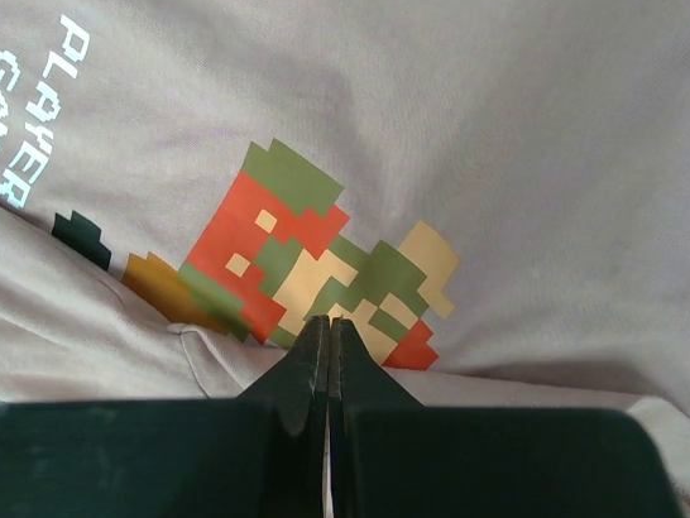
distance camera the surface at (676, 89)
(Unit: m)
0.135 m.
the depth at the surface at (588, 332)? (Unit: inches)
Around 6.2 in.
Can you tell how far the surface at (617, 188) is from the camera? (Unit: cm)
14.5 cm, roughly.
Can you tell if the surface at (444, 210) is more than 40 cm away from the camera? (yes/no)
No.
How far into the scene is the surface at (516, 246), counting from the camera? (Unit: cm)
15.7 cm from the camera.
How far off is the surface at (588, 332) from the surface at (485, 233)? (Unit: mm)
roughly 46 mm
